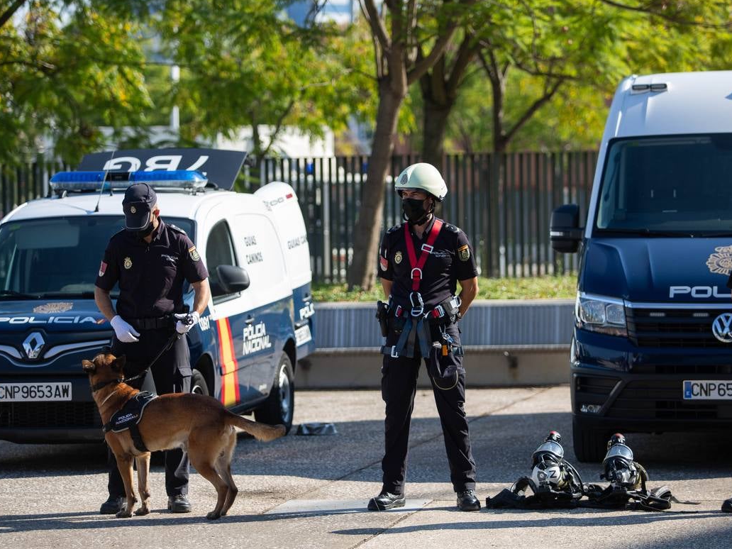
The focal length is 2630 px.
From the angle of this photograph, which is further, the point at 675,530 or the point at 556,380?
the point at 556,380

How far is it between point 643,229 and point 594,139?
47421mm

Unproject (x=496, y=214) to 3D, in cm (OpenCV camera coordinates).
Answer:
(189, -87, 3827)

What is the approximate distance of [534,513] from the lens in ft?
47.9

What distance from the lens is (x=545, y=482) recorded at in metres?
14.8

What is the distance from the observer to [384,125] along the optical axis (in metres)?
34.1

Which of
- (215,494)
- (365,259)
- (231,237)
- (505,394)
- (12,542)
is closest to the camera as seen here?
(12,542)

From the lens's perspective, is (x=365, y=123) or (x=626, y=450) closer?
(x=626, y=450)

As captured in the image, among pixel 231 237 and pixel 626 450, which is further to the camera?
pixel 231 237

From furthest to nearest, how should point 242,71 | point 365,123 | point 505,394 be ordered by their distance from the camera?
point 365,123 > point 242,71 > point 505,394

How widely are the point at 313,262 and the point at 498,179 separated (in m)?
2.96

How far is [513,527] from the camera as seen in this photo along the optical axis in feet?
45.3

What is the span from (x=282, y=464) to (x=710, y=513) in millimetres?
4708

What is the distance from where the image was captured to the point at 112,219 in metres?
19.2

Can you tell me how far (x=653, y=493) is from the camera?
1476 cm

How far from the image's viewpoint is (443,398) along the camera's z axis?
1467 cm

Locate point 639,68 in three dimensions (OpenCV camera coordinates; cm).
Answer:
(411, -310, 3956)

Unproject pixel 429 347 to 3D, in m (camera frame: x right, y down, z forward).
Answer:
(0.35, 0.40, 14.36)

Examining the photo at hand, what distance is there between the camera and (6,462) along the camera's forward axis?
19.0 m

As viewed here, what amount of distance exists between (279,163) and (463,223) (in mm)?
2802

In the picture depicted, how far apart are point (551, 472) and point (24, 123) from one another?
2336 cm

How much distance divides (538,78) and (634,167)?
30.2 meters

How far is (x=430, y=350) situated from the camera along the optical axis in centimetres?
1438
